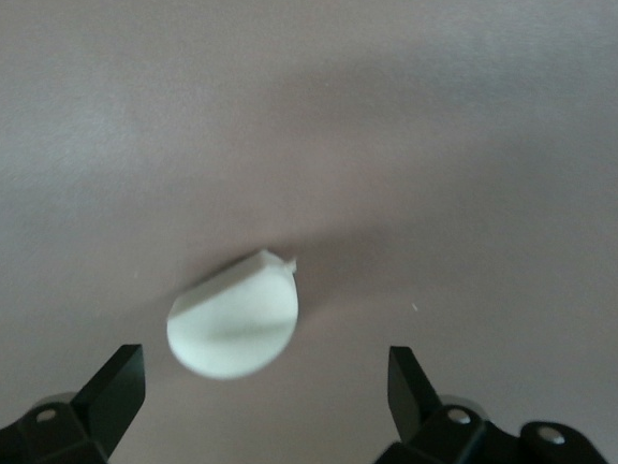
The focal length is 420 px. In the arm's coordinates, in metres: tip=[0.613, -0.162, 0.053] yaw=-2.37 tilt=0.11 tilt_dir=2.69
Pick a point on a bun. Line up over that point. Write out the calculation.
Bun: pixel (234, 320)
Going straight down, the gripper lands at: (267, 328)
Error right in the image: about -0.016 m
Error up in the image: about 0.005 m
Image right, in the arm's axes = (cos(yaw), sin(yaw)) = (cos(-2.37), sin(-2.37)) = (-0.717, -0.697)
Image up, in the arm's axes = (-sin(yaw), cos(yaw)) = (0.697, -0.717)
Move = error right * image right + error up * image up = -0.016 * (-0.717, -0.697) + 0.005 * (0.697, -0.717) = (0.015, 0.008) m
Goal = tip + move = (0.613, -0.162) + (0.015, 0.008) = (0.628, -0.154) m
Distance to move = sqrt(0.015^2 + 0.008^2) = 0.017 m
Lined up before the move (within 0.02 m)? 0.017 < 0.02, so yes
